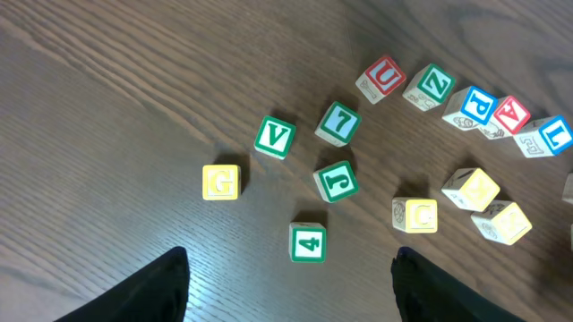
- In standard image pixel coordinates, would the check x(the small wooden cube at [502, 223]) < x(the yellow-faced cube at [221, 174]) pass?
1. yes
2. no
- 2
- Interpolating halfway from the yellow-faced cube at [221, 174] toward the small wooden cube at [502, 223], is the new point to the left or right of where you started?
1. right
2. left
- 1
